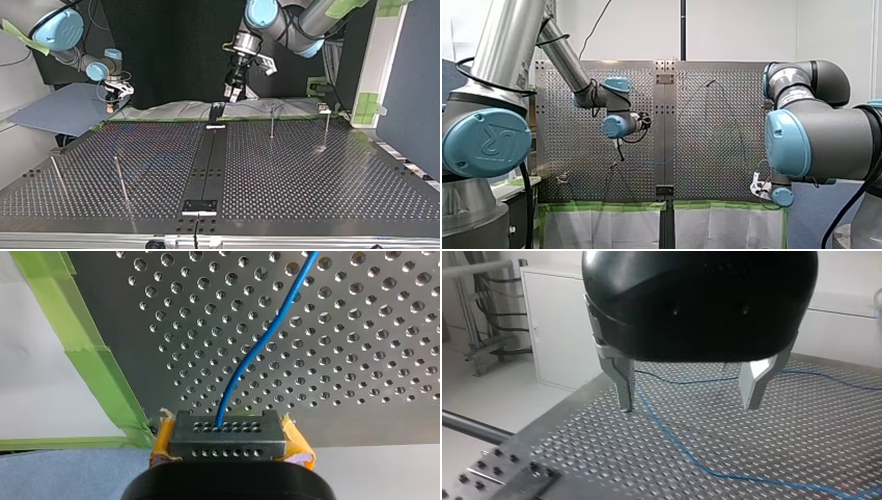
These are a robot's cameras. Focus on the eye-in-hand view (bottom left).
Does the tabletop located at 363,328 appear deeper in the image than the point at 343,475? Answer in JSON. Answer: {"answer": false}
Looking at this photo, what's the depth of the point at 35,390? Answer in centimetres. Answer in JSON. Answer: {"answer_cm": 33.0}
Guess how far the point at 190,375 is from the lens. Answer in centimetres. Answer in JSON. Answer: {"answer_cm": 28.4}
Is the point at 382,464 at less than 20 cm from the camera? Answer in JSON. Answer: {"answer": false}
